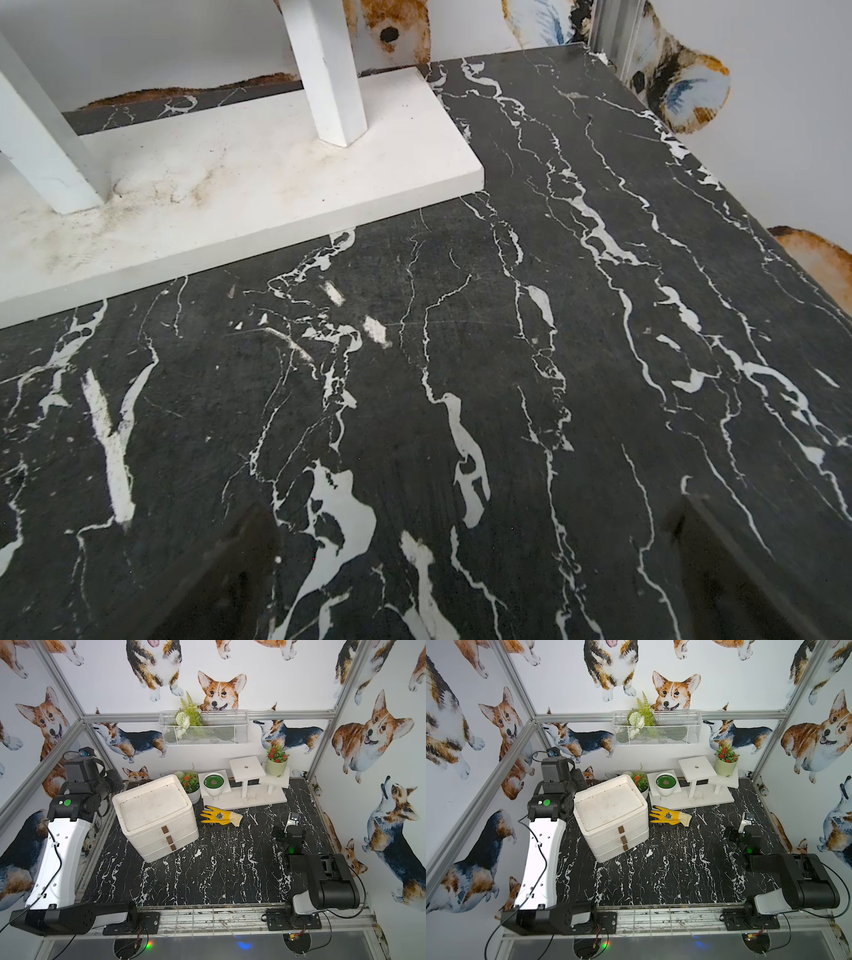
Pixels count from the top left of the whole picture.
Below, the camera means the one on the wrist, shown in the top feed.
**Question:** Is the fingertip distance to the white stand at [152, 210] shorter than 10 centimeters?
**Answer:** no

